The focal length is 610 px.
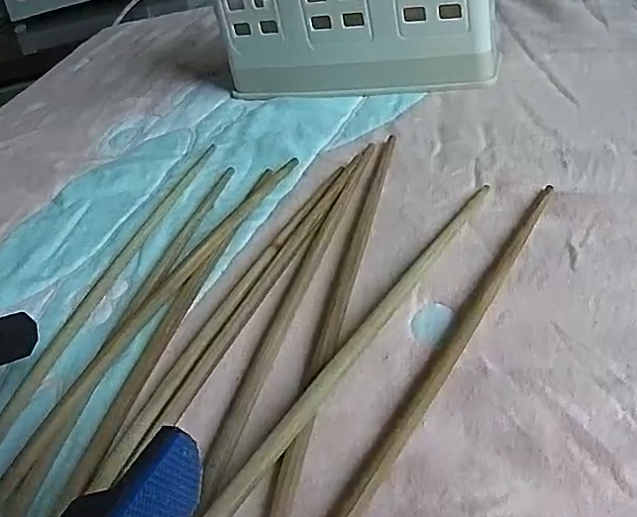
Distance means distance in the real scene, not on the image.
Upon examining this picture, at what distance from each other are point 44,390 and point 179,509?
0.192 meters

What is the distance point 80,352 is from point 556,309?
21.6cm

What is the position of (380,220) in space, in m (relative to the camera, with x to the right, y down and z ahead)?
(0.030, -0.018, 0.294)

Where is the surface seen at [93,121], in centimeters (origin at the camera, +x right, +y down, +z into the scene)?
(-19.4, -11.3, 48.4)

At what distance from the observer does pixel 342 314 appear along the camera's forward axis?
0.251m

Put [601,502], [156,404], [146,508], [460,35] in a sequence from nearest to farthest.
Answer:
[146,508]
[601,502]
[156,404]
[460,35]

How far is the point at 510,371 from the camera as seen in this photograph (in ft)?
0.691

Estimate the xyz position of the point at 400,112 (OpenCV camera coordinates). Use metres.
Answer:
(0.050, -0.092, 0.376)

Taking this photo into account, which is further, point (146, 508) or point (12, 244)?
point (12, 244)

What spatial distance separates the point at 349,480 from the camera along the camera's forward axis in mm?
196

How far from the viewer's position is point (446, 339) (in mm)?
231

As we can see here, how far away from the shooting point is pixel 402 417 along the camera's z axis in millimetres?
206

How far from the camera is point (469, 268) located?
257 millimetres

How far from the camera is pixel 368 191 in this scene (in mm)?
315

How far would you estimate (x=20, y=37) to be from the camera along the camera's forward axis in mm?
966

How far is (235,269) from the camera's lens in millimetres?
292

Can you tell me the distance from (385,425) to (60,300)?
197mm

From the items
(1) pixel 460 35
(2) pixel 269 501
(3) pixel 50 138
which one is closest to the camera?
(2) pixel 269 501

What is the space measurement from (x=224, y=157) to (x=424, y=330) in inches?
7.72

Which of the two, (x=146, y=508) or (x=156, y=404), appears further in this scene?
(x=156, y=404)

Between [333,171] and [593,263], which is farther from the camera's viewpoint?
[333,171]

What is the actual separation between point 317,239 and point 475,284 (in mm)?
80

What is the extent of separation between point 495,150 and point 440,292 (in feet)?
0.361
